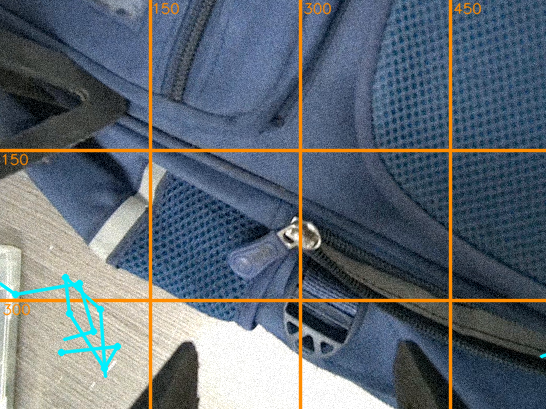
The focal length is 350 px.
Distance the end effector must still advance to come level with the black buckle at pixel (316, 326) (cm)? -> ~3.4 centimetres
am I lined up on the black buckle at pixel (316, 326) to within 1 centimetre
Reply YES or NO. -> NO
